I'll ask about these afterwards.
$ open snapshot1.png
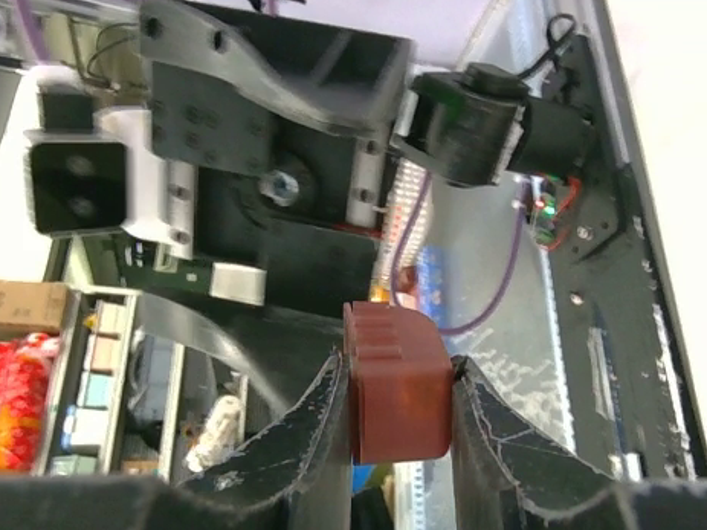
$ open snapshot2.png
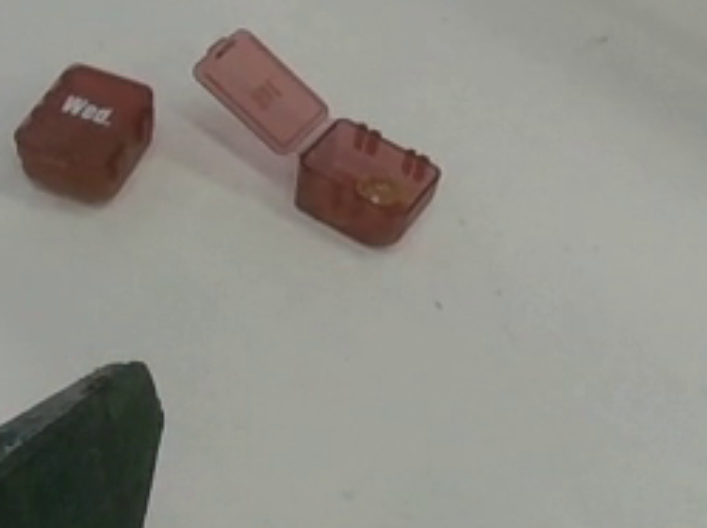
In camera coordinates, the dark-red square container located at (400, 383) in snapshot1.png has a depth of twelve centimetres.
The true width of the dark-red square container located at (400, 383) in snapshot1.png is two centimetres.
